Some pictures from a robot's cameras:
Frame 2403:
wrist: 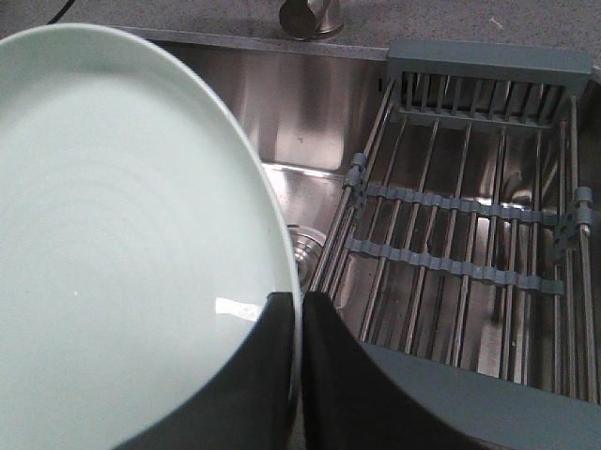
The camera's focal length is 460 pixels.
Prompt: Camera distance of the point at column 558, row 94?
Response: about 43.7 cm

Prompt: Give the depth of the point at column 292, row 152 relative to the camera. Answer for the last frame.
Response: about 63.6 cm

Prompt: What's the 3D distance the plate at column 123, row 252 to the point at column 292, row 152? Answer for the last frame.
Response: about 48.4 cm

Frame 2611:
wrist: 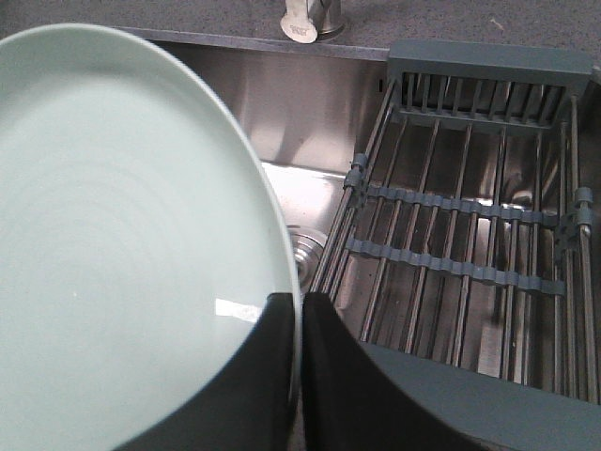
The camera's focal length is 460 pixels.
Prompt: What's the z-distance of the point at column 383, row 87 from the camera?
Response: about 52.0 cm

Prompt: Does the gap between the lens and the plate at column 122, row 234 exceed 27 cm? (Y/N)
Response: N

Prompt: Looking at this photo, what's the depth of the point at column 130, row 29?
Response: about 63.1 cm

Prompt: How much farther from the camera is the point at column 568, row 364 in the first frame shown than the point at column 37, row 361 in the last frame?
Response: 14.0 cm

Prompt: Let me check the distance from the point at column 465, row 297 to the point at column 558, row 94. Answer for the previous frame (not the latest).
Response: about 21.0 cm

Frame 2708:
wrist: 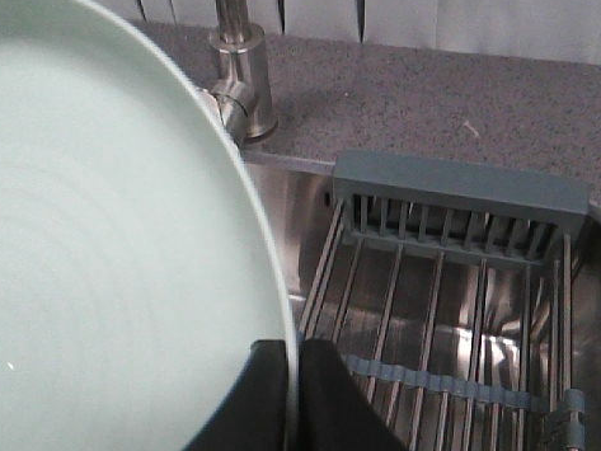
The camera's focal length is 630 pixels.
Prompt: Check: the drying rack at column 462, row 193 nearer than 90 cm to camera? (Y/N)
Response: Y

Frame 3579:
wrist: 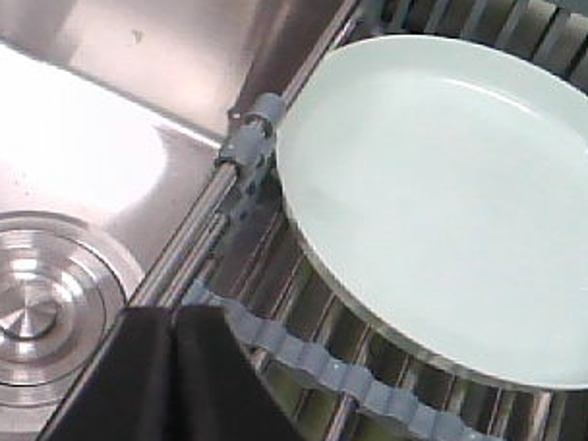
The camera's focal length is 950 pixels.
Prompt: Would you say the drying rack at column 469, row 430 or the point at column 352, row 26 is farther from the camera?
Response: the point at column 352, row 26

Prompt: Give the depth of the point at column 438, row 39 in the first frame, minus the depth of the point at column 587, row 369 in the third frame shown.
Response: 8.4 cm

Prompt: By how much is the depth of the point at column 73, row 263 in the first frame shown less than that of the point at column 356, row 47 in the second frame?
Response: 33.3 cm

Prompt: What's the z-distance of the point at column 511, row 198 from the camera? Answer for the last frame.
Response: about 38.7 cm

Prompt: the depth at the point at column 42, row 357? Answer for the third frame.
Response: about 16.0 cm

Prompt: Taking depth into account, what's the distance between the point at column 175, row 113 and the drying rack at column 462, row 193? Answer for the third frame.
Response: about 34.8 cm

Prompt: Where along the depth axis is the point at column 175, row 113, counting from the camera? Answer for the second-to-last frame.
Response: about 15.0 cm

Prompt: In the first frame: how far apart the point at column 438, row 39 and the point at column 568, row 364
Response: about 32.0 cm

